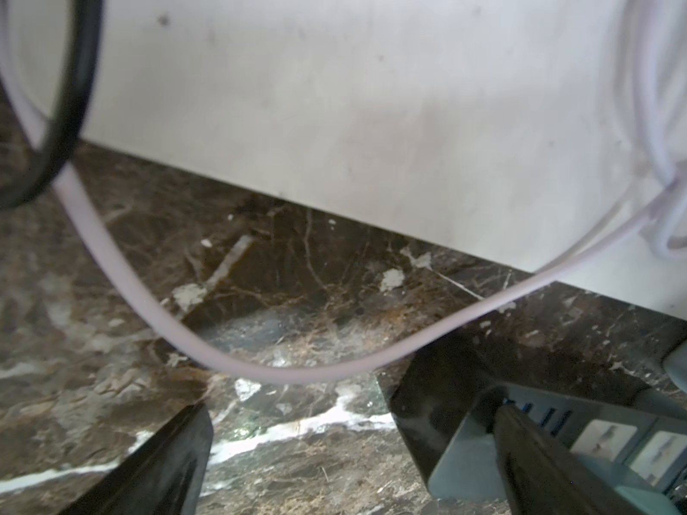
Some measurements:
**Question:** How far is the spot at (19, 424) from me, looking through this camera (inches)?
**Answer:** 3.5 in

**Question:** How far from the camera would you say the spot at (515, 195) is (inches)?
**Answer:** 3.3 in

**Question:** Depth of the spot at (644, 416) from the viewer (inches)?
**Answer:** 4.6 in

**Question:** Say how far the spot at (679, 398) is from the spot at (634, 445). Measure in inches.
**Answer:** 5.9 in

